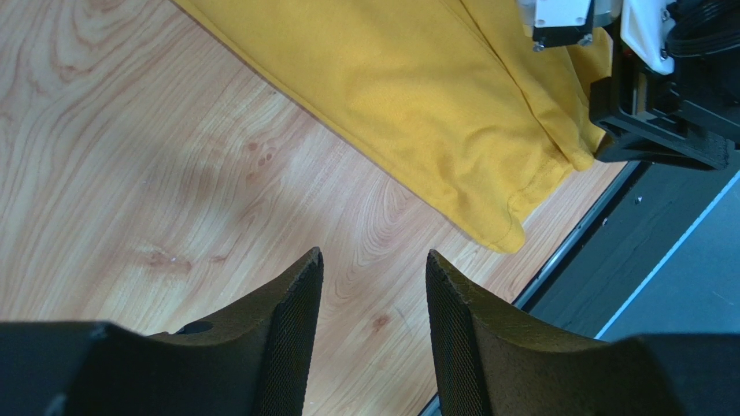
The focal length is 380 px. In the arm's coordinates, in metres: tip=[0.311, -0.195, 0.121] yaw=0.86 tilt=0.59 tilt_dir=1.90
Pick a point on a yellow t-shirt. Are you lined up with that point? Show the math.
Yellow t-shirt: at (434, 95)
Where the gripper would land: (319, 181)
Offset right in the image ≈ 0.079 m
Offset up in the image ≈ 0.054 m
Image right, in the arm's axes = (cos(yaw), sin(yaw)) = (cos(0.86), sin(0.86)) = (0.652, 0.758)
Image up, in the arm's axes = (-sin(yaw), cos(yaw)) = (-0.758, 0.652)
Move = offset right × image right + offset up × image up = 0.079 × (0.652, 0.758) + 0.054 × (-0.758, 0.652) = (0.011, 0.095) m
Target = tip + move = (0.311, -0.195) + (0.011, 0.095) = (0.322, -0.100) m
Distance to move = √(0.011² + 0.095²) = 0.096 m
Lined up (within 0.02 m)? 0.096 ≥ 0.02, so no
